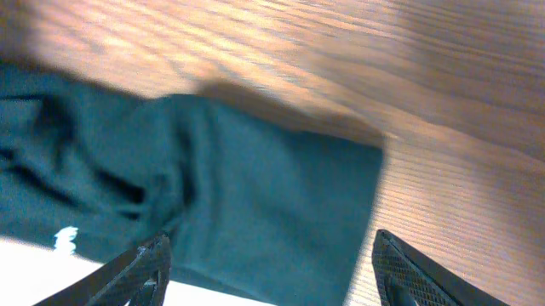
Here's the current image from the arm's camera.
Find: distance between gripper tips and the black fabric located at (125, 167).
A: 358mm B: 191mm C: 671mm D: 102mm
Answer:
B
What is the forward (approach-axis) distance from the jaw tips to the white logo?
A: 116mm B: 163mm
Answer:
A
